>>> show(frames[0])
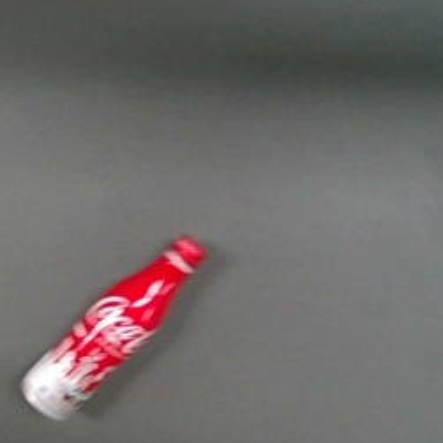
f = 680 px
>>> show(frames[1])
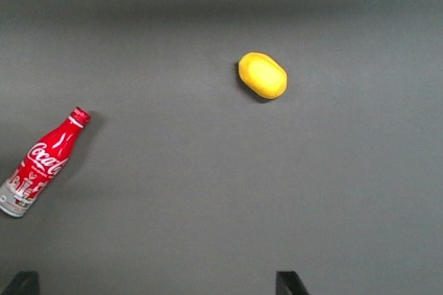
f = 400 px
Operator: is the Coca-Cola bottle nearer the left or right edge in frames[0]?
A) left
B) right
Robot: A
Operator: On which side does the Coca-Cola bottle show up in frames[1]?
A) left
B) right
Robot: A
